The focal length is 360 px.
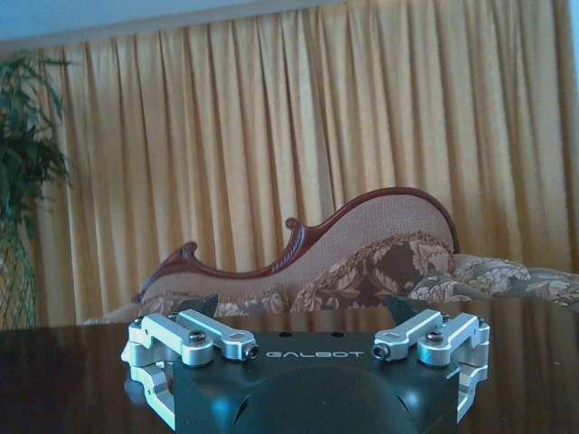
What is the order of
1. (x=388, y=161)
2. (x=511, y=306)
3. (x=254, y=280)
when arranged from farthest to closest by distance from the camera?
(x=388, y=161) → (x=254, y=280) → (x=511, y=306)

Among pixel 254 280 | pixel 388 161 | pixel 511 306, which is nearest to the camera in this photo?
pixel 511 306

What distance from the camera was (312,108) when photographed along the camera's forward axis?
89.15 inches

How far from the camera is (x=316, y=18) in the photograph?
7.582 feet

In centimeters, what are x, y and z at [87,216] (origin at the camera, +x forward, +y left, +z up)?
(246.5, 139.8, 1.7)

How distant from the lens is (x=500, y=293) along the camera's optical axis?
105.8 cm

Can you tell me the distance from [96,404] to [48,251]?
2.57m

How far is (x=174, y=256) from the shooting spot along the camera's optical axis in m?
1.87

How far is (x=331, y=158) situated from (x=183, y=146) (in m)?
1.00

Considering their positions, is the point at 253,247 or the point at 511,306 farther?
the point at 253,247

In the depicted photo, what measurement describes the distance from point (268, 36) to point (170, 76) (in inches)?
27.96

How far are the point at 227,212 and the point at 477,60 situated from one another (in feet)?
6.16

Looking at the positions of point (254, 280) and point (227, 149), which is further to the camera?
point (227, 149)

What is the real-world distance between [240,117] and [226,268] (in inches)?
39.80

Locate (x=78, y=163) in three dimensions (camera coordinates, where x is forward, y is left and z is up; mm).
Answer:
(2451, 1455, 390)

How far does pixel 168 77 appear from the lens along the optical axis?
239.1cm

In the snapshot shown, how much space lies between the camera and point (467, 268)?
4.557 ft

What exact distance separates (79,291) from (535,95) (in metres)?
3.26

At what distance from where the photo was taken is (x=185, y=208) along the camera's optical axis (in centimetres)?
240.0

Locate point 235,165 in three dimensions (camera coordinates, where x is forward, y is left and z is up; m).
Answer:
(2.351, 0.337, 0.359)

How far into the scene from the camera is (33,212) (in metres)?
2.43

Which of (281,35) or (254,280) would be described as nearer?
(254,280)

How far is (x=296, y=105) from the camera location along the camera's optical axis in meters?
2.29
